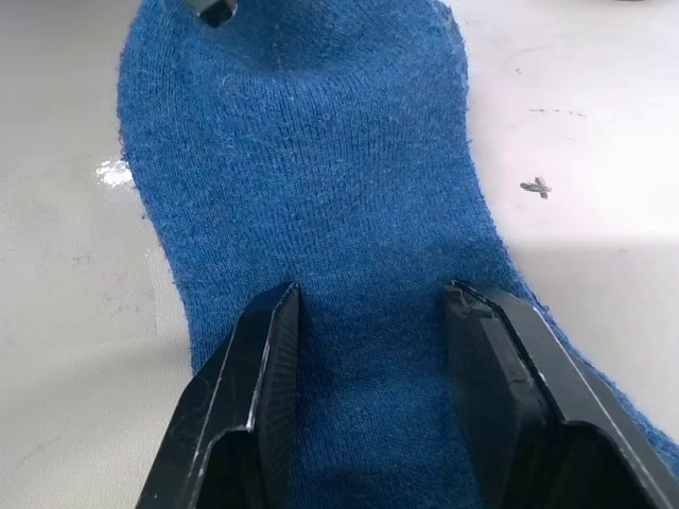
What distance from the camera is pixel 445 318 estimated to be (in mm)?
93

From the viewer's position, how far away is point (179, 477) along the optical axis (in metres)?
0.053

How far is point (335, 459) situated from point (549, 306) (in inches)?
2.42

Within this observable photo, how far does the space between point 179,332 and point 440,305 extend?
0.059 meters

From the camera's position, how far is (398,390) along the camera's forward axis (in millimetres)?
90

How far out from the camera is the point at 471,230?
9.8 centimetres

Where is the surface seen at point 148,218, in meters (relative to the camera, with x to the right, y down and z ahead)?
(-0.046, -0.009, 0.102)

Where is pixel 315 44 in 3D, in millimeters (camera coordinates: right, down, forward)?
(-5, -53, 104)

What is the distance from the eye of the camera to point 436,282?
95mm

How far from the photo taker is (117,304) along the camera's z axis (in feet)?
0.322

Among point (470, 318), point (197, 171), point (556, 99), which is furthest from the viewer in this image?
point (556, 99)

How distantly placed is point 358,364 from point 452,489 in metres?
0.031

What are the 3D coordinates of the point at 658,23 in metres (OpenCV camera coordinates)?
(0.120, -0.086, 0.152)

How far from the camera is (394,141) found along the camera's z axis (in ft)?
0.329

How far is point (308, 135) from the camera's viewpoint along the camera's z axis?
0.098m

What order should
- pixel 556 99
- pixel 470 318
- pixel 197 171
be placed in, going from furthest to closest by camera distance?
pixel 556 99, pixel 197 171, pixel 470 318

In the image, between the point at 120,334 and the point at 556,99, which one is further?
the point at 556,99

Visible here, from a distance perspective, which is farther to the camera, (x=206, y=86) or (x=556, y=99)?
(x=556, y=99)

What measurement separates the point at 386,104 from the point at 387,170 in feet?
0.051

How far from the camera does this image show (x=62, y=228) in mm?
106

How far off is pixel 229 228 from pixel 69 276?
4.3 cm

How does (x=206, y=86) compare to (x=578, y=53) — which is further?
(x=578, y=53)

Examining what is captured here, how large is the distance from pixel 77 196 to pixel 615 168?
151 mm
